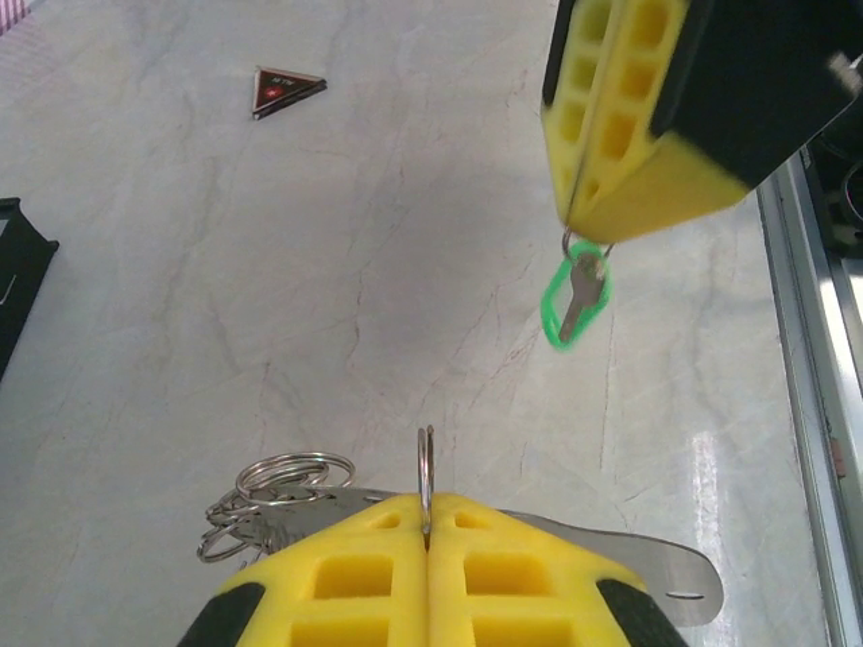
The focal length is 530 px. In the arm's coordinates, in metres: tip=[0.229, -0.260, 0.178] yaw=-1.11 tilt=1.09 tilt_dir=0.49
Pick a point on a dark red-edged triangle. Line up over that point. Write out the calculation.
Dark red-edged triangle: pixel (279, 88)
Going straight down, the gripper lands at: (452, 631)
Error right in the picture ~ -0.129 m
Error up in the picture ~ 0.398 m
Picture right, in the arm's axes = (cos(yaw), sin(yaw)) = (cos(-1.11), sin(-1.11)) = (0.445, -0.896)
Picture up, in the arm's axes = (-sin(yaw), cos(yaw)) = (0.896, 0.445)
Move = error right * picture right + error up * picture up = -0.129 * (0.445, -0.896) + 0.398 * (0.896, 0.445) = (0.299, 0.293) m
Target = tip + move = (0.229, -0.260) + (0.299, 0.293) = (0.528, 0.033) m
Length of the move = sqrt(0.299**2 + 0.293**2) = 0.419 m
Already lined up (within 0.02 m)? 0.419 >= 0.02, so no
